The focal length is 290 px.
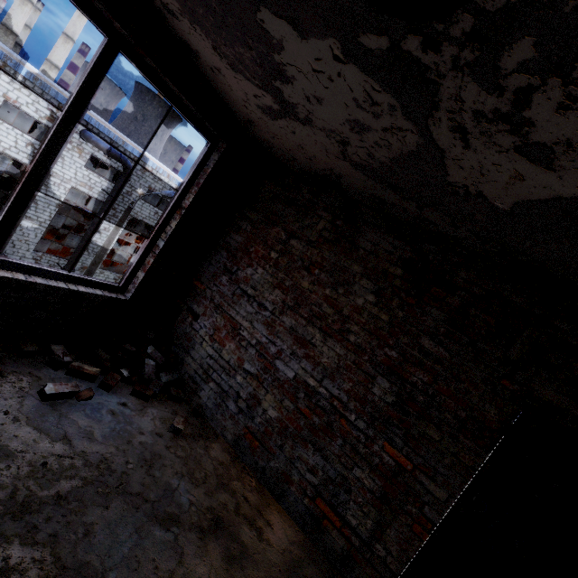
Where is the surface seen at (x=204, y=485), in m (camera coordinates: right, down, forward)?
(-0.78, 1.82, 2.67)

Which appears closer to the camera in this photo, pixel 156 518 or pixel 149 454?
pixel 156 518

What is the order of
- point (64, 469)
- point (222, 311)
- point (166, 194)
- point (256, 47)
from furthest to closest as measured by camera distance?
point (166, 194)
point (222, 311)
point (64, 469)
point (256, 47)

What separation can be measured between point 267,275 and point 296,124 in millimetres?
1709

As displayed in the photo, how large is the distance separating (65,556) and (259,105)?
3.55m

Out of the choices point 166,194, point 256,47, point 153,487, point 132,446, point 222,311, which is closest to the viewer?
point 256,47

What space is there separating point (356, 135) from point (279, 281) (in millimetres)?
1851

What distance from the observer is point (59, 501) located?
1885 mm

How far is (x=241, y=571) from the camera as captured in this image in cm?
218

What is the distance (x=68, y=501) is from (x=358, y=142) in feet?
10.7

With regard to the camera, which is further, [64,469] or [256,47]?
[64,469]

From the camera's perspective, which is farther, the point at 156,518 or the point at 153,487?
the point at 153,487

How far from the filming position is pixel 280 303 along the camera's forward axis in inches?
137

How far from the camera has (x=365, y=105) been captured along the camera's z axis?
180 centimetres

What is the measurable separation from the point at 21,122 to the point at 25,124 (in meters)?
0.34

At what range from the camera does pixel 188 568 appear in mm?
1985

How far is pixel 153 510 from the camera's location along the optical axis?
220 cm

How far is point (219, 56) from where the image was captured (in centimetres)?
233

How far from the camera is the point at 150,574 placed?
1.83m

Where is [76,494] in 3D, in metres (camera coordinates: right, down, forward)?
(-1.46, 1.41, 1.98)

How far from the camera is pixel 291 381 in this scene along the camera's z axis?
10.6 feet

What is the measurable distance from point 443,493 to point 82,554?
268cm

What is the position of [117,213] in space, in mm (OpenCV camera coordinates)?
(-13167, -5802, 22234)
